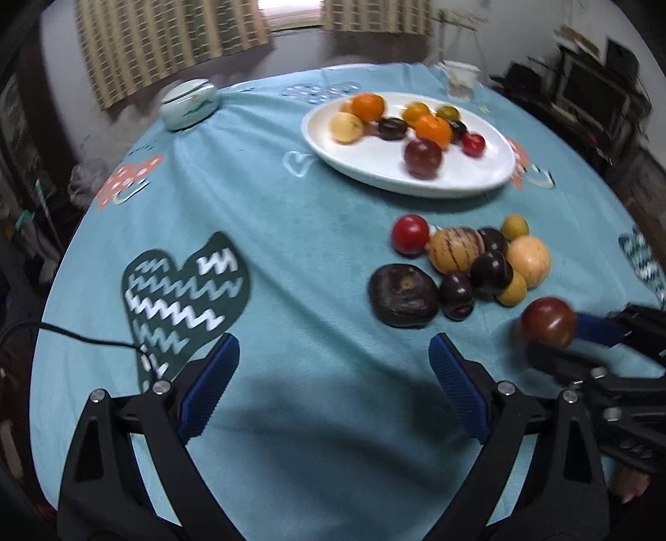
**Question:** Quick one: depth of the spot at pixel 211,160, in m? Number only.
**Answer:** 0.303

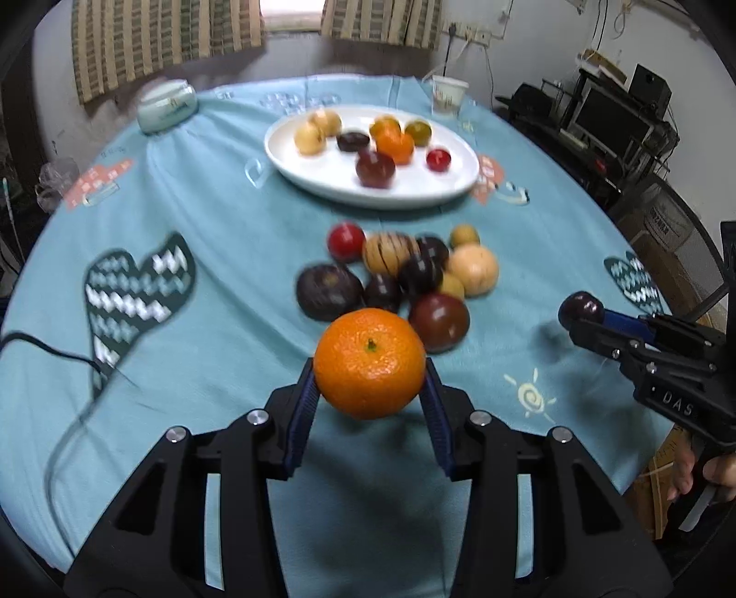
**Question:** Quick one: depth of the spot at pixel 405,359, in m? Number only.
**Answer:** 0.100

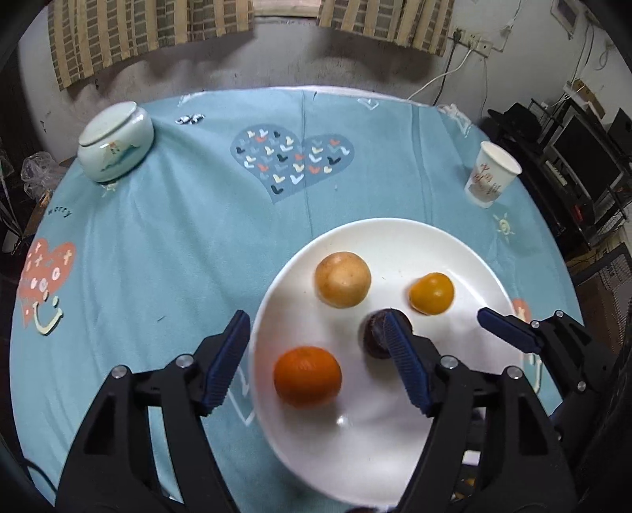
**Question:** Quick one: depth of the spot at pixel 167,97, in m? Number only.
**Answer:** 0.699

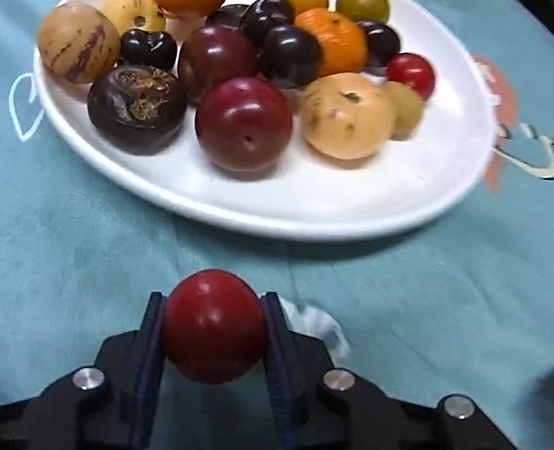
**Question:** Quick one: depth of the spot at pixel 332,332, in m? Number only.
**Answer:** 0.155

